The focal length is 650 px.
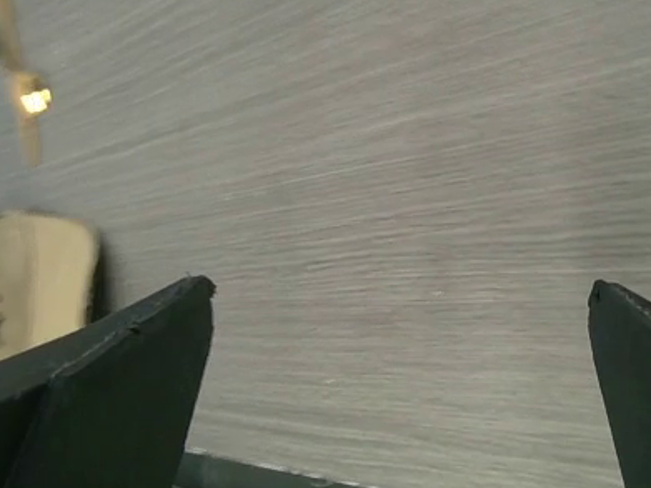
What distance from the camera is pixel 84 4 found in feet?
1.848

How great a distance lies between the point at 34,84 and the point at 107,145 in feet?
0.477

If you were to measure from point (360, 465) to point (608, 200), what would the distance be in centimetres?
20.2

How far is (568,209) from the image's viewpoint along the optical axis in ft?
0.895

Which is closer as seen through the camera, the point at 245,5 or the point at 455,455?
the point at 455,455

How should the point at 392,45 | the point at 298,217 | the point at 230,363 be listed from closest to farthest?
the point at 392,45 < the point at 298,217 < the point at 230,363

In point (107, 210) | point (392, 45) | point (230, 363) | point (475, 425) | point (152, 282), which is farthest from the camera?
point (107, 210)

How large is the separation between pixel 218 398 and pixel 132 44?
0.901 feet

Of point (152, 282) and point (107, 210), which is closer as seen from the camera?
point (152, 282)

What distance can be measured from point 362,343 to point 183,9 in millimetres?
271

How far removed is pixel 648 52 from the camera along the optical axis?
0.245 m

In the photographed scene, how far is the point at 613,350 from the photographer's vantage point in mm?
126

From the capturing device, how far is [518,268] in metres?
0.292

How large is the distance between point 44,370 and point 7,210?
0.647 meters

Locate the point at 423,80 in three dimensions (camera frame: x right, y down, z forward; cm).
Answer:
(5.0, -8.3, 32.4)

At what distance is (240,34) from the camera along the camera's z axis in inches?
16.64

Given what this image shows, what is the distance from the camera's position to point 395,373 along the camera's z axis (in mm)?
345

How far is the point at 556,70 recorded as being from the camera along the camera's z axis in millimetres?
273

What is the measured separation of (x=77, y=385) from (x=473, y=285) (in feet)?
0.780

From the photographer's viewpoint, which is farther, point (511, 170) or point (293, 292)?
point (293, 292)

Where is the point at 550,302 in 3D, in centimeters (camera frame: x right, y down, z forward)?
(10.0, 2.6, 28.1)

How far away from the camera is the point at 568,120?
27.1cm

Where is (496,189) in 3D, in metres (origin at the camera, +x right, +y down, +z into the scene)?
(0.080, -0.026, 0.297)
